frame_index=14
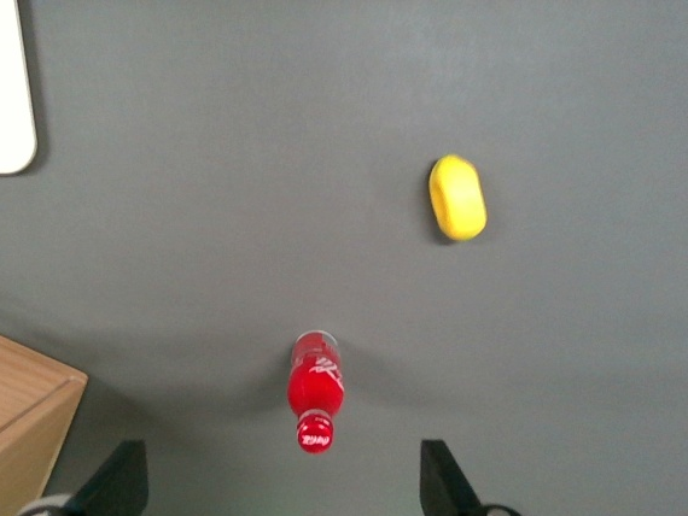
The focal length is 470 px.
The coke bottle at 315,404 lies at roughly 396 millimeters from the camera.
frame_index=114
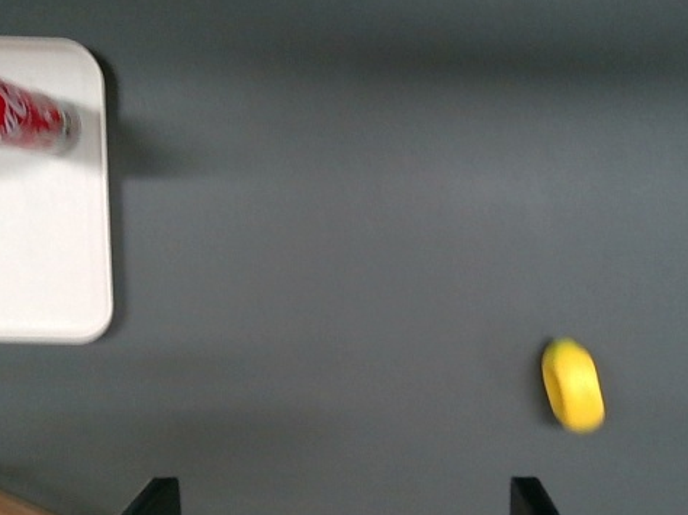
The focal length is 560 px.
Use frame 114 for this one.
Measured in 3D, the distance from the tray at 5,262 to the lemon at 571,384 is 531 millimeters.
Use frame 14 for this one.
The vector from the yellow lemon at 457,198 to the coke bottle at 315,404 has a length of 237 millimeters.
